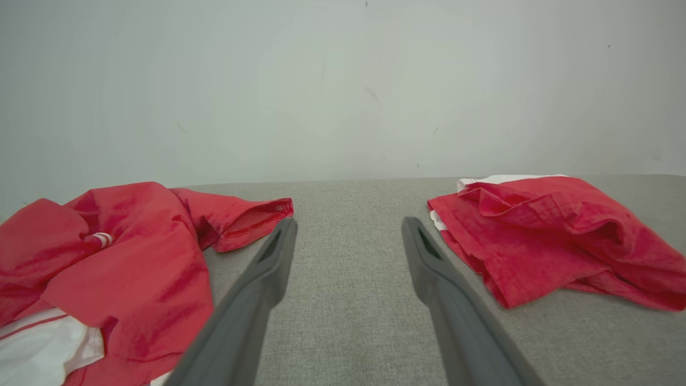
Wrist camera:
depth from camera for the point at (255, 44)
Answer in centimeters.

I'd estimate 50.5cm.

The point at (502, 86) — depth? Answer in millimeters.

582mm or so.

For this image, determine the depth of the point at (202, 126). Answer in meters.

0.575m, roughly.

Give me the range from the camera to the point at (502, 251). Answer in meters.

I'd say 0.216m.

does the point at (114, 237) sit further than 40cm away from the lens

No.

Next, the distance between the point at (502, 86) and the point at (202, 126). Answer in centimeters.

About 67.3cm.

